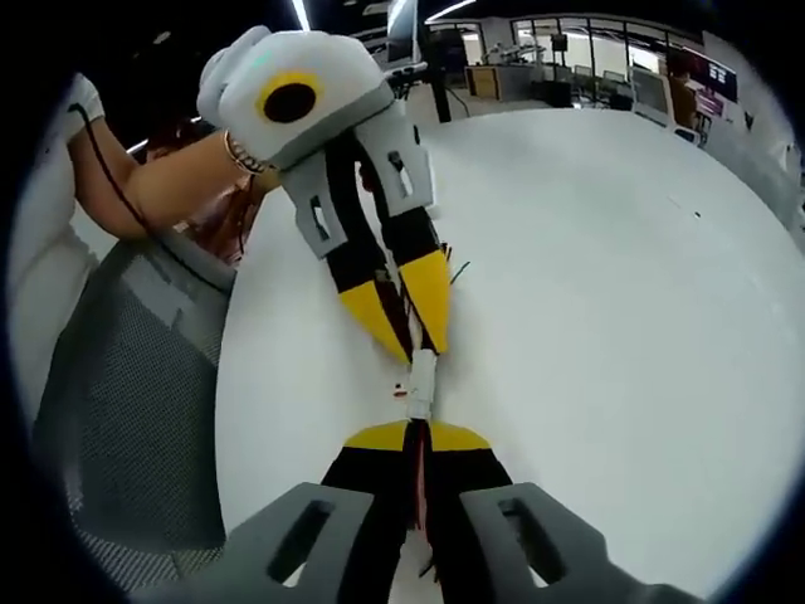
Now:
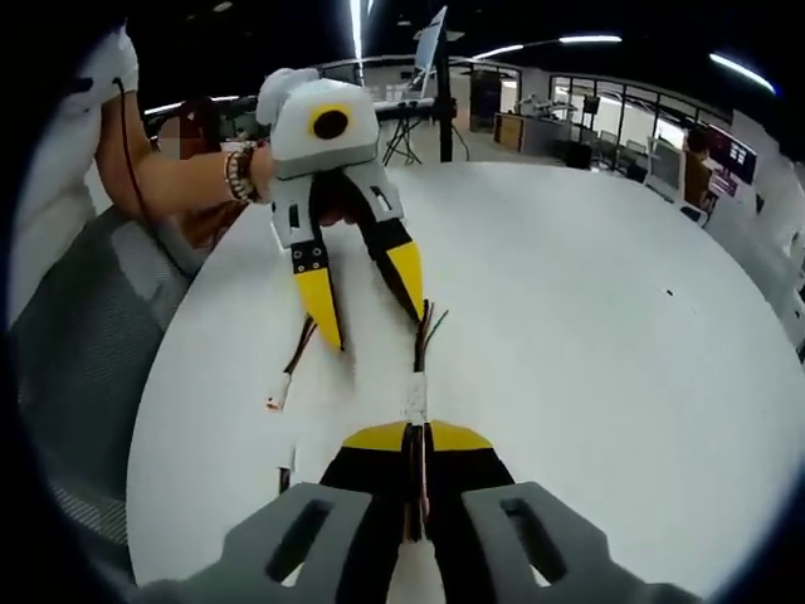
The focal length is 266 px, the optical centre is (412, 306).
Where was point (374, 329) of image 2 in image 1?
[466, 289]
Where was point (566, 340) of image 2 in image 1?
[630, 268]
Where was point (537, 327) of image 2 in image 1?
[605, 260]
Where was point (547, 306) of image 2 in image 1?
[605, 240]
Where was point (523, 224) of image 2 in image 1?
[553, 168]
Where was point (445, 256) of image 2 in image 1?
[499, 208]
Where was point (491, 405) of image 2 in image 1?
[595, 336]
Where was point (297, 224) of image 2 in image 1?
moved
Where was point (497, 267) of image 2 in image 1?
[550, 211]
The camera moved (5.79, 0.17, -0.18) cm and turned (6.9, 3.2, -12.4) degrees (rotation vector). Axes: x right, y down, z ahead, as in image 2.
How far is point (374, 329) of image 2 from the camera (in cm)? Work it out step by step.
Same point in image 1: (466, 289)
Lens distortion: small
Corrected for the turn = (466, 289) rotated by (-6.9, -3.2, 12.4) degrees = (450, 331)
Shift in x = 450 - 374 = 76 px
Pixels from centre = 450 - 412 = 38 px
Depth = (focal length * move right - pixels from centre * move ahead) / shift = (266 * 5.79 - 38 * (-0.18)) / 76 = (1540.14 - (-6.84)) / 76 = 1546.98 / 76 = 20.4 cm
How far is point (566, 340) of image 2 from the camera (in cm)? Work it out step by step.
Same point in image 1: (630, 268)
Lens distortion: too large to triangulate
Depth by eye: about 18.2 cm
